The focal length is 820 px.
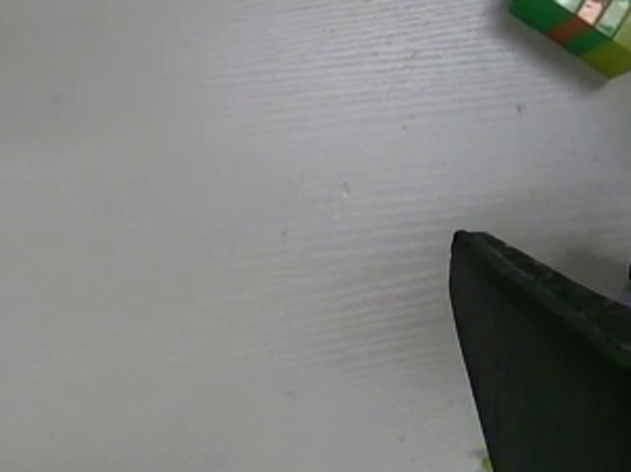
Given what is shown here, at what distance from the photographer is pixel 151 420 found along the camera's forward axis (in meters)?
0.351

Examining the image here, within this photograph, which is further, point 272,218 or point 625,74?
point 625,74

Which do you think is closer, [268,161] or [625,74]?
[268,161]

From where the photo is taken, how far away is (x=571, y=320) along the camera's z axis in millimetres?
103

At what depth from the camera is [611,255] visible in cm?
38.6

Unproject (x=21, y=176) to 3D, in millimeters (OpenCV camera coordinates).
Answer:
(-127, -26, 343)

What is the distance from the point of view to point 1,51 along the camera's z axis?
0.342 metres

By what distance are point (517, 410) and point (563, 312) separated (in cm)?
2.2

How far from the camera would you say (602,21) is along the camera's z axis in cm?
35.2

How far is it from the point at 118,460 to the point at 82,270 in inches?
3.21

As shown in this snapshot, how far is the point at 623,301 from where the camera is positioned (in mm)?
385

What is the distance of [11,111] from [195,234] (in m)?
0.097

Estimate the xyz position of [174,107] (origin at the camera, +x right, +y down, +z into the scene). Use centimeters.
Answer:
(-6.2, -5.7, 35.4)

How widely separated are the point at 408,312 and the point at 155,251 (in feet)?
0.374

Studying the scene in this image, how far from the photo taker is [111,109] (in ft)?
1.147

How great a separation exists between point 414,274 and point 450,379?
0.048 m

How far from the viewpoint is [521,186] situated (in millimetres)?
379

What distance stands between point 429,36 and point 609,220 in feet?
0.383

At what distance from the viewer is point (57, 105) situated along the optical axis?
0.346 meters

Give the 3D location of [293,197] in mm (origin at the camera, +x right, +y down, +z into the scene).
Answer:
(-10, -17, 362)
